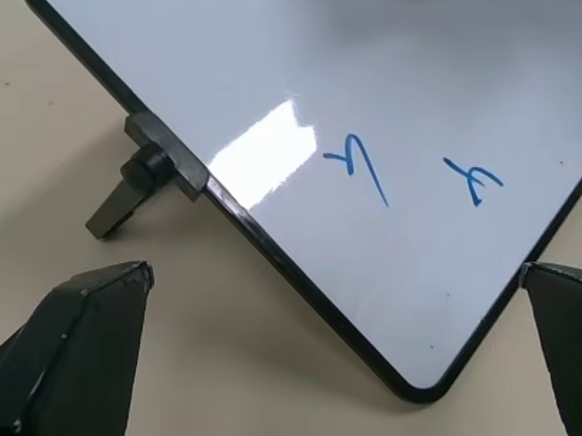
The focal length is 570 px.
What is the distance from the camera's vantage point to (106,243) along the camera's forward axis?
0.263 m

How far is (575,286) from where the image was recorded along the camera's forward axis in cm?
8.8

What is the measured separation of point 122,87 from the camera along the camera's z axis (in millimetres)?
188

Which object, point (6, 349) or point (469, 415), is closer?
point (6, 349)

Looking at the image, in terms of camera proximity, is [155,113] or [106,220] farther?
[106,220]

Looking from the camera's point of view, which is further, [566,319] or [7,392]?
[566,319]

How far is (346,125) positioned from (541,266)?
0.397 feet

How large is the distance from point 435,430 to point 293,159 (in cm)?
10.4

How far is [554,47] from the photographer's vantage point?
10.55 inches

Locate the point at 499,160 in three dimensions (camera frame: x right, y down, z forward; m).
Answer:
(0.086, -0.024, 0.232)

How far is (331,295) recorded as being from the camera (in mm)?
189

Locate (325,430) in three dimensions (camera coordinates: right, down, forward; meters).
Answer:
(0.012, 0.073, 0.190)

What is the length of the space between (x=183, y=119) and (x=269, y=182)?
0.036 m

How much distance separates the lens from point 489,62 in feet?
0.819

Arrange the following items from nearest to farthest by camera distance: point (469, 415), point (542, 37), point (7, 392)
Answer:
point (7, 392) < point (469, 415) < point (542, 37)

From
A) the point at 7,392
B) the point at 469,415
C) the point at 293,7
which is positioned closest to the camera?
the point at 7,392

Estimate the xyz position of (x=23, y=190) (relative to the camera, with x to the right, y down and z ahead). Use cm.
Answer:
(-14.3, -1.5, 30.2)

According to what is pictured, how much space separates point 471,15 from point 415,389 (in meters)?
0.169

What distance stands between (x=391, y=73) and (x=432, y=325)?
10.1 centimetres

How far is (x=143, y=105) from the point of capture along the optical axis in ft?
0.619

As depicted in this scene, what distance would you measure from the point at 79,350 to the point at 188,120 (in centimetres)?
13.2

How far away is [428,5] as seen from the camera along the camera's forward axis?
0.816 ft

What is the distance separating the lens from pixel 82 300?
76 mm
